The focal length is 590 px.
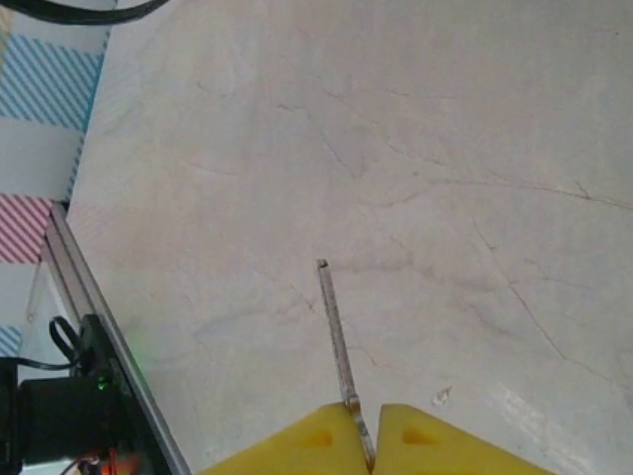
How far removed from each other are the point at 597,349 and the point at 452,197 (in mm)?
78

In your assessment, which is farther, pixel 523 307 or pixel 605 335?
pixel 523 307

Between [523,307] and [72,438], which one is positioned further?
[72,438]

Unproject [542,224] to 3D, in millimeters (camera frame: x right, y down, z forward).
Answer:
(76, -4, 190)

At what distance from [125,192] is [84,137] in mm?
214

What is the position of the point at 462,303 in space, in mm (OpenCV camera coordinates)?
(54, 24, 214)

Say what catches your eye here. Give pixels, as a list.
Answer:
- key [338, 344]

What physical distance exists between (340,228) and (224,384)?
134 mm

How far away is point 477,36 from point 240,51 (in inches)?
7.49

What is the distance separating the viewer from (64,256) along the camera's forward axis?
2.091 feet

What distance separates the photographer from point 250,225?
0.341m

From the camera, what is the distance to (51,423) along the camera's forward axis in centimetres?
42.4

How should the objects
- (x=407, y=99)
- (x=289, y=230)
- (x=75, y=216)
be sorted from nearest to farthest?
(x=407, y=99) < (x=289, y=230) < (x=75, y=216)

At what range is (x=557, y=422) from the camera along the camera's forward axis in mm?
181

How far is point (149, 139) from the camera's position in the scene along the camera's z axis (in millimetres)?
477

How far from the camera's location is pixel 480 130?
0.214m

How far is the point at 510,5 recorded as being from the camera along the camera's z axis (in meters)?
0.207

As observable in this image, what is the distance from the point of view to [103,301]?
53.3 cm
